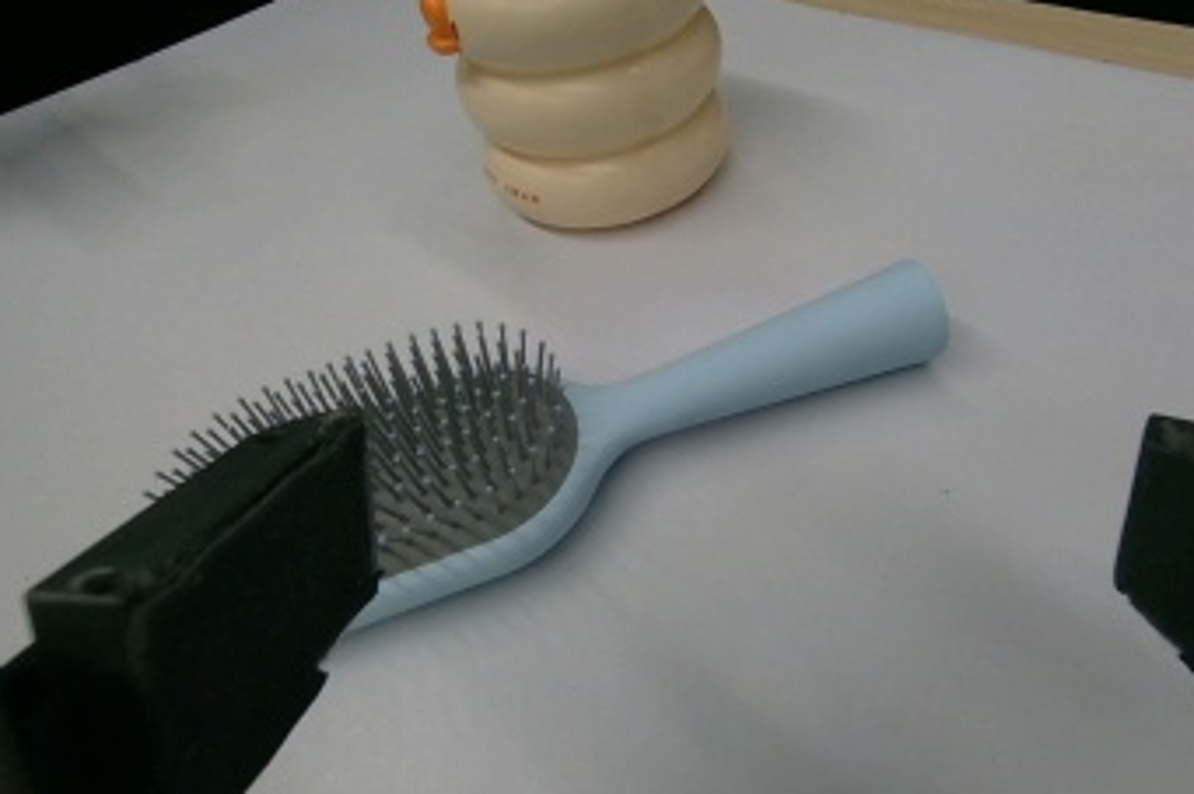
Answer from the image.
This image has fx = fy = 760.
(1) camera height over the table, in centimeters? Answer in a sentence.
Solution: It's 17.9 cm up.
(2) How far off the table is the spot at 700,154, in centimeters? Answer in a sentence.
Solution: Its height is 2.1 cm.
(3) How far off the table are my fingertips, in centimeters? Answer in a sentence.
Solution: The tips are 9.1 cm up.
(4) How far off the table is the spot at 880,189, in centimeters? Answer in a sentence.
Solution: Its height is 0.0 cm.
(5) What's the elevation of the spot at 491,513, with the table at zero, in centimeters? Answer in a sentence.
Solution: It's 2.1 cm up.
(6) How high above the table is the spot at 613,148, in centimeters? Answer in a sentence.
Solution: It's 3.7 cm up.
